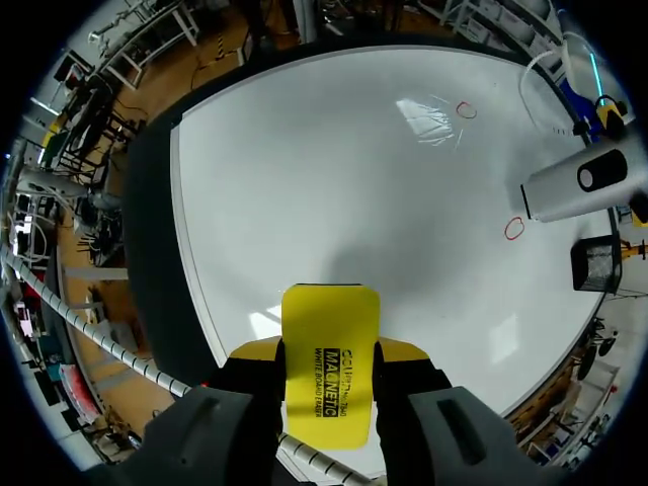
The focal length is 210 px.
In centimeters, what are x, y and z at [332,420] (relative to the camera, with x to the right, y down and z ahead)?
(0.2, 9.1, 8.5)

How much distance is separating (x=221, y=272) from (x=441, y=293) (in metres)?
0.215

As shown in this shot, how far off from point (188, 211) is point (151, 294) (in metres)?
0.124

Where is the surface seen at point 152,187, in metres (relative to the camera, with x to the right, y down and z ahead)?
(-0.247, -0.084, 0.212)

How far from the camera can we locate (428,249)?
18.3cm

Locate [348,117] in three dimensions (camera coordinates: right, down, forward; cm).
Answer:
(2.1, -14.0, 20.0)

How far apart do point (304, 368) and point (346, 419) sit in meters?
0.040

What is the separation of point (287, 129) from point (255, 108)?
0.060 meters

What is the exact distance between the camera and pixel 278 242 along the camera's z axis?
192 millimetres

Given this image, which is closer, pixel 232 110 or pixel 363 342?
pixel 363 342

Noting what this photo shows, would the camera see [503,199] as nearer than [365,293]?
No

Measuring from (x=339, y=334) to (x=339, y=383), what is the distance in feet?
0.086

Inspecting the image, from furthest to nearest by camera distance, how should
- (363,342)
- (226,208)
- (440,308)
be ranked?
(226,208) > (440,308) > (363,342)

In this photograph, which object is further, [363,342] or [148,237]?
[148,237]

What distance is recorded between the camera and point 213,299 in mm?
191

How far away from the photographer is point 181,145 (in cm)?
21.2

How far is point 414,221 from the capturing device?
0.612 feet

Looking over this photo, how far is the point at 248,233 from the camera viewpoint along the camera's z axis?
19.4cm

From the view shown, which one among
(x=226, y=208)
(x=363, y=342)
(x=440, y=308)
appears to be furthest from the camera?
(x=226, y=208)

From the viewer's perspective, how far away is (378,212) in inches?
7.44

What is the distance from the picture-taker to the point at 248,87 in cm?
21.3

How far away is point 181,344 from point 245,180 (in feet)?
0.680

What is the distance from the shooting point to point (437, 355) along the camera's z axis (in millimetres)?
173
